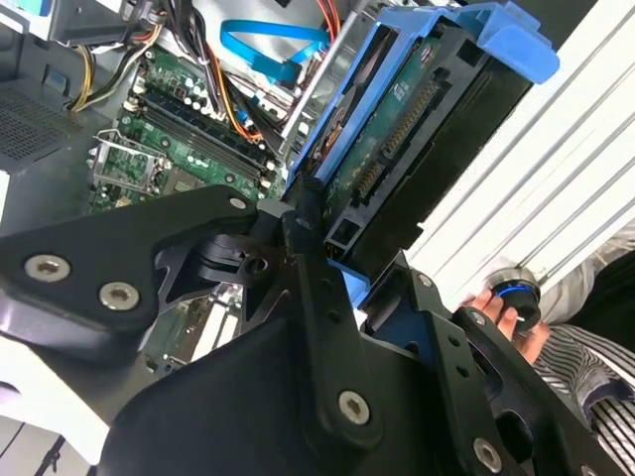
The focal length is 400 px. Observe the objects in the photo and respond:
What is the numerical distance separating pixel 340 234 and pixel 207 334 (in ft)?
1.277

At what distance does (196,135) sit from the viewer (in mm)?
384

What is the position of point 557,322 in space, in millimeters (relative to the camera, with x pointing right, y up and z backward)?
(451, -162, -728)

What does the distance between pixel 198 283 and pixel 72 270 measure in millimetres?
39

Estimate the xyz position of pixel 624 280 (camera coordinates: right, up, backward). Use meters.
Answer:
(0.547, -0.078, -0.689)

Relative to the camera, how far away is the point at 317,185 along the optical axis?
0.146 meters

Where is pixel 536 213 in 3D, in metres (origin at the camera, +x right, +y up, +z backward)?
(0.252, 0.026, -0.447)

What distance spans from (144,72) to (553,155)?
42.1cm

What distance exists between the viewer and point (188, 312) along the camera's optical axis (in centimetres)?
47.1

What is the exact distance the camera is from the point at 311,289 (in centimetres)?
8.5

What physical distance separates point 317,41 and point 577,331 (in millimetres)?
727

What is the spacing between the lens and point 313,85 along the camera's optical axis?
25.1 centimetres

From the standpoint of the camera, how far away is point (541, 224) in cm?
45.3

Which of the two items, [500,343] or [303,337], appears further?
[500,343]

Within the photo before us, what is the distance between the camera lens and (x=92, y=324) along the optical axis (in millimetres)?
61

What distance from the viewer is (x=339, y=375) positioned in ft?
0.221

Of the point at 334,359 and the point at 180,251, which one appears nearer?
the point at 334,359

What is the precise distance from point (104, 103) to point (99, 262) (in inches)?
15.72

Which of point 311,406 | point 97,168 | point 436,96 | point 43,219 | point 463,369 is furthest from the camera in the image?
point 97,168

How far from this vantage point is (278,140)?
1.097 feet

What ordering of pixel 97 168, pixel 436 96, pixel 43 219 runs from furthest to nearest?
pixel 97 168 > pixel 43 219 > pixel 436 96

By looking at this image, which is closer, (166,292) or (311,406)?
(311,406)

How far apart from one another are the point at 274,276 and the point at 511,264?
1.487 feet
